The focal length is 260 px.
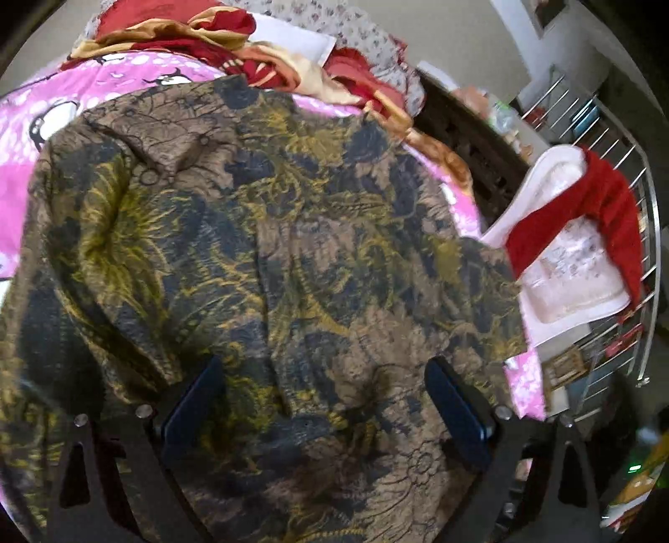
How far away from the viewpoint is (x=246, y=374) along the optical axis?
4.28 inches

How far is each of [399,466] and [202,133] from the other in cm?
24.0

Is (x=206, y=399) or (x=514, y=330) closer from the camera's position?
(x=206, y=399)

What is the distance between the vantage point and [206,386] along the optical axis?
8.8 cm

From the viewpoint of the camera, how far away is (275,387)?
0.112 metres

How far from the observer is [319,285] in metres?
0.144

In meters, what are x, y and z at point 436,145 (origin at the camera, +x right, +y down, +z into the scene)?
(0.265, -0.327, 0.493)

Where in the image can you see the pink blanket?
(25,175)

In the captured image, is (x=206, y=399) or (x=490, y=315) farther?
(x=490, y=315)

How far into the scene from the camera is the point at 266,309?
0.123 m

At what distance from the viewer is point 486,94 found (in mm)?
992

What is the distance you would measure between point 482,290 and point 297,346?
22.8cm

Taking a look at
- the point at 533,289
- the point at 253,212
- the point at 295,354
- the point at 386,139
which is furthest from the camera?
the point at 533,289

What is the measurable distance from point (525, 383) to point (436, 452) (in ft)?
0.907

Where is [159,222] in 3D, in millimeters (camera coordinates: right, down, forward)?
(-84, -33, 109)

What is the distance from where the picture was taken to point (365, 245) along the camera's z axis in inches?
6.92

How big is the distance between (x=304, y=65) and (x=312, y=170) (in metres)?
0.199

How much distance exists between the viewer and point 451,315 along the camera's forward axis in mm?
198
